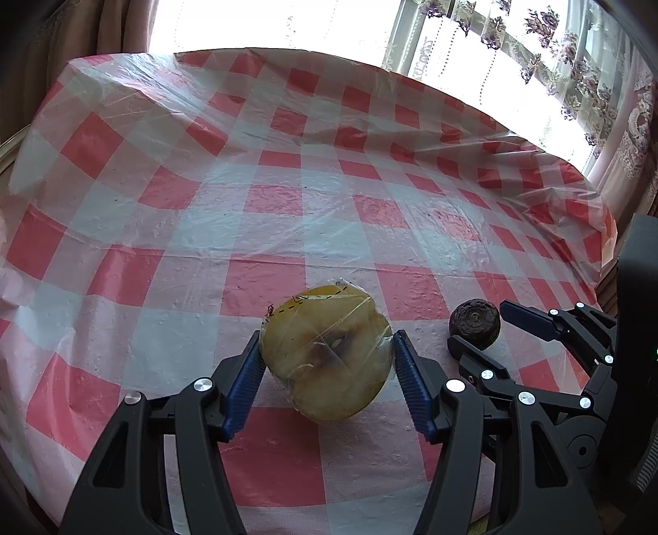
Estimate the distance from the camera to the point at (419, 435).
(A) 194 mm
(B) 117 mm
(C) 42 mm
(D) 70 mm
-> B
Estimate the real-world distance between the point at (419, 435) and the point at (237, 183).
(A) 277 mm
(B) 154 mm
(C) 85 mm
-> A
Which is farther away in this picture, the point at (300, 429) or the point at (464, 252)?
(A) the point at (464, 252)
(B) the point at (300, 429)
-> A
Depth to the point at (496, 143), please.
(A) 912 mm
(B) 445 mm
(C) 1868 mm
-> B
what is distance of the point at (449, 390) to the camera
(A) 38 mm
(B) 21 mm
(C) 69 mm
(D) 11 mm
-> C
